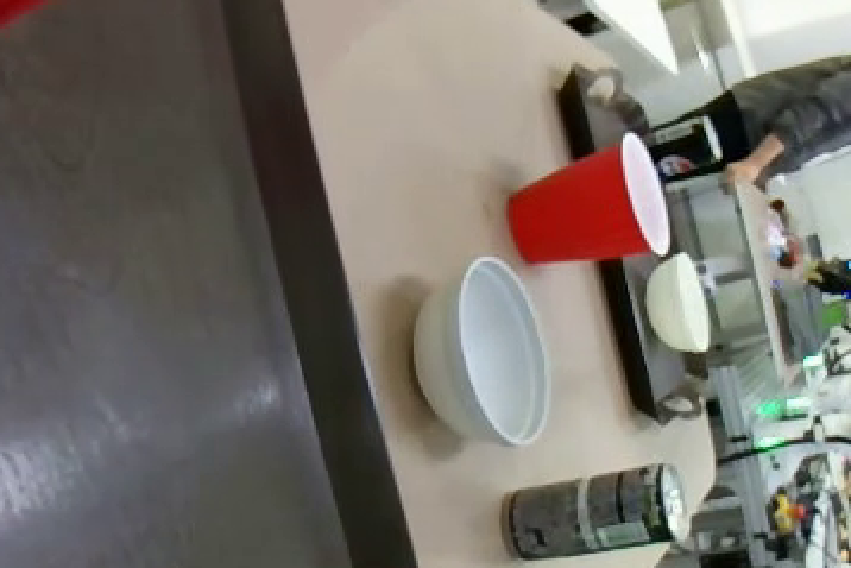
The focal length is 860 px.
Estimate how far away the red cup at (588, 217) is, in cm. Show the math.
Actual span: about 7.2 cm
Endpoints: (584, 161), (592, 260)
Span in pixels = sqrt((592 - 584)^2 + (260 - 161)^2) = 99 px
Depth = focal length * actual span / span in pixels = 860 * 7.2 / 99 = 62.5 cm
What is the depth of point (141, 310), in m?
0.332
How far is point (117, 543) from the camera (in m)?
0.304
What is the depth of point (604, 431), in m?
0.747
